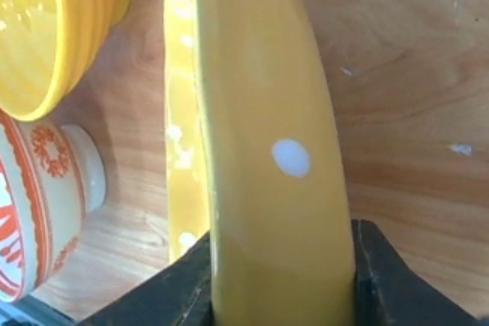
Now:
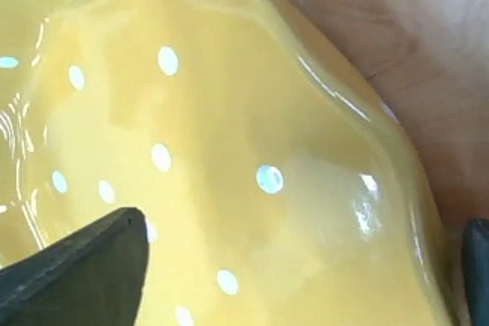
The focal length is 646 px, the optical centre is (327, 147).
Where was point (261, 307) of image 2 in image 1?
hidden
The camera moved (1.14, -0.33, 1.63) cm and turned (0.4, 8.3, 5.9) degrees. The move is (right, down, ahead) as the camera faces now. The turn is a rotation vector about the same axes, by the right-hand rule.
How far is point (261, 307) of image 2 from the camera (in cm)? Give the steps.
Same point in image 1: hidden, so can't triangulate
Estimated depth ≈ 18.6 cm
